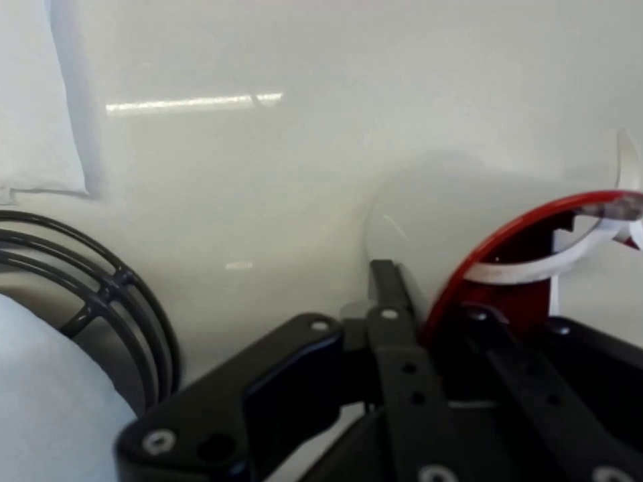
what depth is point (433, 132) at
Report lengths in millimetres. Roughly 231 mm.
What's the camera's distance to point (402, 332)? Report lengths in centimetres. Depth: 11.9 cm.
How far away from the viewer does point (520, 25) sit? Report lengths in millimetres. It's roughly 214 mm from the lens.
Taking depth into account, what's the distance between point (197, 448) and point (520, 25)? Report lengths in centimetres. 21.2 cm or so.
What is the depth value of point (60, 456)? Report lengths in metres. The depth is 0.179 m.
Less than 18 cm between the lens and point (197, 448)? yes
